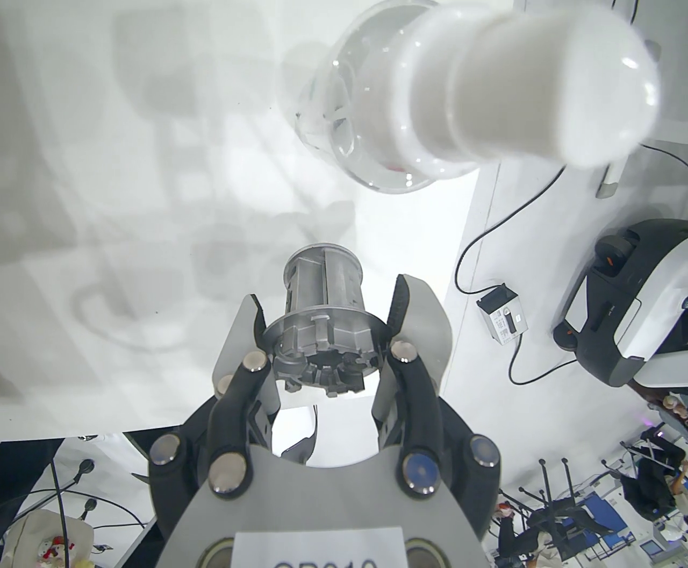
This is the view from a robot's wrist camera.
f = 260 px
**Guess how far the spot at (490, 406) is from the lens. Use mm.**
1487 millimeters from the camera.

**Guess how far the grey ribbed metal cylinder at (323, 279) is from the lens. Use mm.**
121 millimeters from the camera.

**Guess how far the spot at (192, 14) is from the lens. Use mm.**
109 millimeters from the camera.

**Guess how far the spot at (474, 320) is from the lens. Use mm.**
1122 millimeters from the camera.

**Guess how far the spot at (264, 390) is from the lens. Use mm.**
80 millimeters from the camera.

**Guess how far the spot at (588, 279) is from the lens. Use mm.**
1062 millimeters from the camera.

